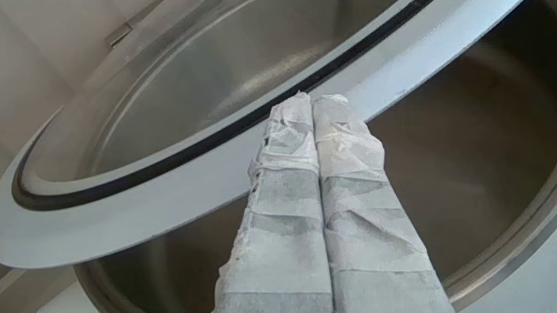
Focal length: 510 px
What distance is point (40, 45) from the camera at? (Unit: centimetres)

around 41.7 centimetres

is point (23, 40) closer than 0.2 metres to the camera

no

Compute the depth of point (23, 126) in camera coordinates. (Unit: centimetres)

around 44.3 centimetres

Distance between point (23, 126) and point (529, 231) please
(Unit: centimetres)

around 41.1 centimetres

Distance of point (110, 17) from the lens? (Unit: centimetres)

around 44.7 centimetres

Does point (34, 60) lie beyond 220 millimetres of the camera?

yes

